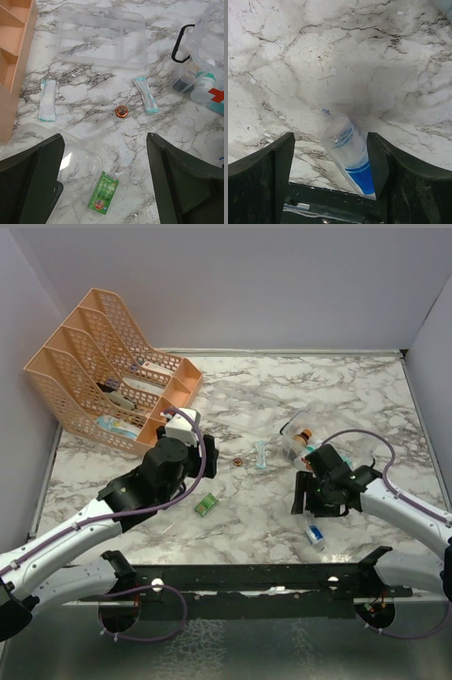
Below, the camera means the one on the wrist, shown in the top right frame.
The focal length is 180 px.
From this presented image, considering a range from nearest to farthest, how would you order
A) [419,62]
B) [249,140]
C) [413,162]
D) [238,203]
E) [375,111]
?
[238,203], [413,162], [419,62], [375,111], [249,140]

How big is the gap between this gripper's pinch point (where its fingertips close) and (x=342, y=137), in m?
0.012

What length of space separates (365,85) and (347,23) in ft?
0.163

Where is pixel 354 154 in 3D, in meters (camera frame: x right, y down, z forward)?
(0.013, 0.037, 0.160)

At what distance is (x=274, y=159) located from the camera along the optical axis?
0.100 m

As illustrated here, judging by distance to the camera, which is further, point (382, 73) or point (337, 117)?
point (337, 117)

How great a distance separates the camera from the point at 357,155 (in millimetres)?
161

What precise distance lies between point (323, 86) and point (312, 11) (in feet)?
0.193

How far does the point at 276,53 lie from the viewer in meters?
0.156

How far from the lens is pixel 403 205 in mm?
72

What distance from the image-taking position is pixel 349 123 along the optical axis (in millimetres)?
161

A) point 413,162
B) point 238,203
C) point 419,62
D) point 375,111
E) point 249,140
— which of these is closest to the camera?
point 238,203

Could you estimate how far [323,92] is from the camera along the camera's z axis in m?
0.166

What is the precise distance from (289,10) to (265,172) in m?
0.114

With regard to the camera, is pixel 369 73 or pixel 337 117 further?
pixel 337 117

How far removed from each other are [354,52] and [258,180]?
10.8 centimetres

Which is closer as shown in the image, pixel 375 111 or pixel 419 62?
pixel 419 62

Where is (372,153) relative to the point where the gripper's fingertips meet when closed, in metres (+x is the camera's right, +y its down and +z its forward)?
(0.031, 0.010, -0.021)

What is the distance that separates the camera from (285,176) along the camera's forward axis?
4.88 inches

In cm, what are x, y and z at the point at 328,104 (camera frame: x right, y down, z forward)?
(-1.1, -0.7, 17.2)

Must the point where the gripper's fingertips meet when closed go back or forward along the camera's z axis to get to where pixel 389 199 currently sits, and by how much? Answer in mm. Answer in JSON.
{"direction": "back", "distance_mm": 60}

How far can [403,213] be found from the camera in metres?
0.074

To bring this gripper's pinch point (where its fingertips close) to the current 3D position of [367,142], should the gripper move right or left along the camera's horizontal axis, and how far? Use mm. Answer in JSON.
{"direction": "right", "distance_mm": 30}

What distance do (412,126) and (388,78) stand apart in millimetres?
51

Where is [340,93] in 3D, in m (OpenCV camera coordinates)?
(0.001, -0.017, 0.162)

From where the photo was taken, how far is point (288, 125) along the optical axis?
0.198 metres

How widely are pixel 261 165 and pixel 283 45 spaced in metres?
0.104
